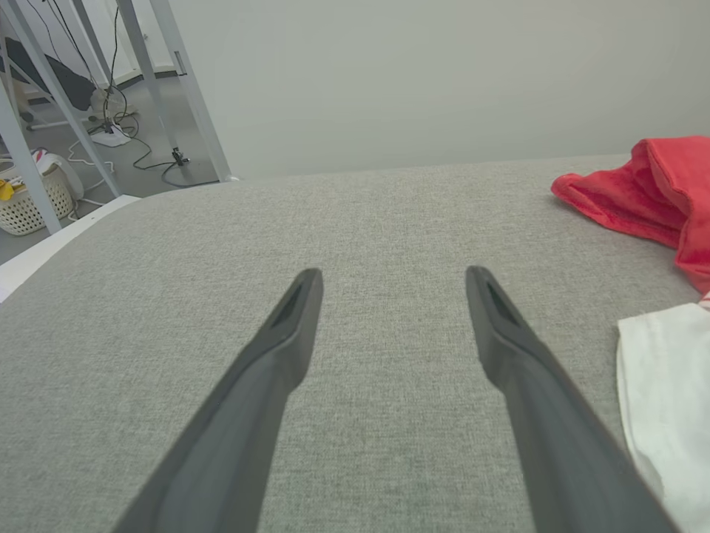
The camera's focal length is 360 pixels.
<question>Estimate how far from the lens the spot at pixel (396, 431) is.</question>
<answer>15 centimetres.</answer>
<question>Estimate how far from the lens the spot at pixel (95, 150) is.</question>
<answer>107 centimetres.</answer>
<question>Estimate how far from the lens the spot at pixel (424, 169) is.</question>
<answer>36 centimetres.</answer>
